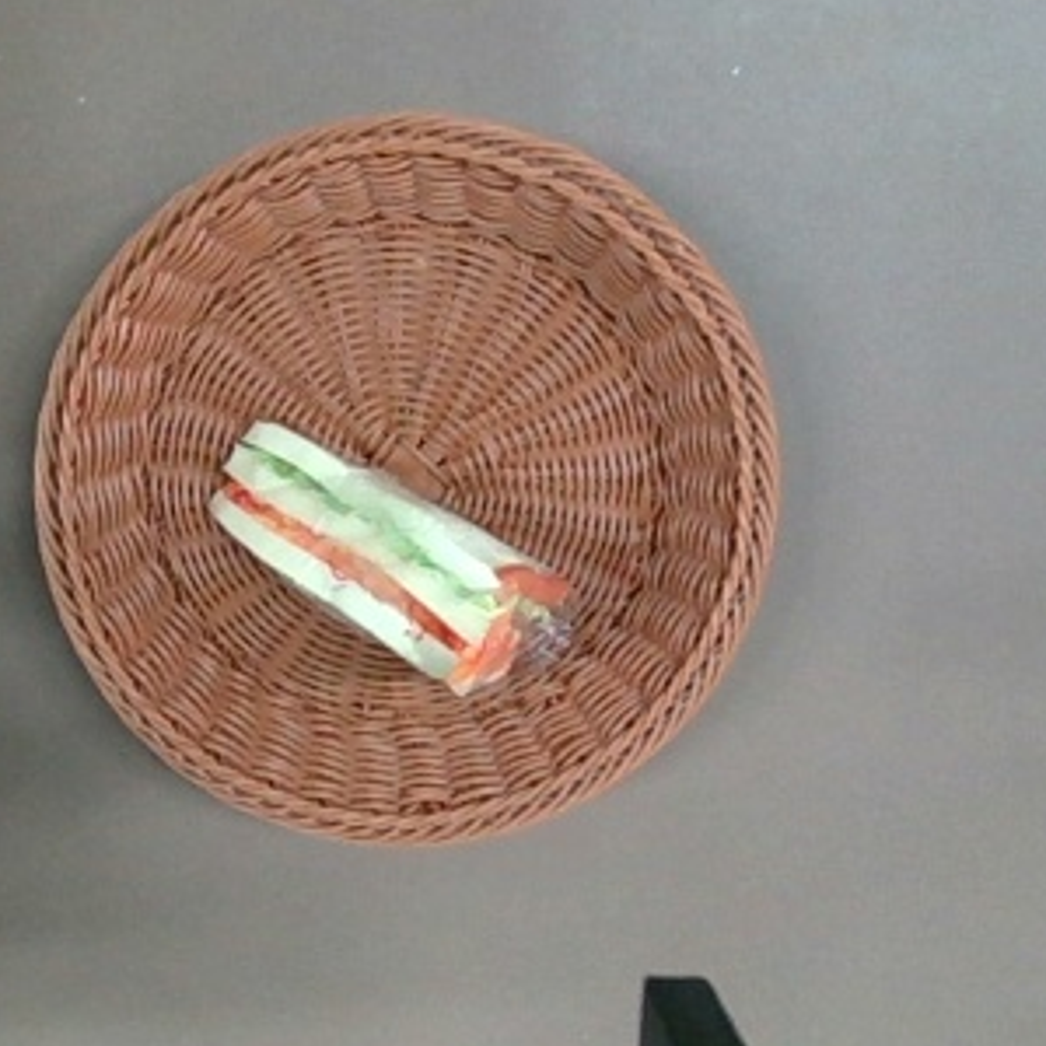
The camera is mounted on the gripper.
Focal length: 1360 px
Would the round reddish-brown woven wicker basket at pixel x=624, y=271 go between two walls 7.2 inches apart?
Nope.
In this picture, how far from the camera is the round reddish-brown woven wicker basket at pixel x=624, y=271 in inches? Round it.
21 inches.
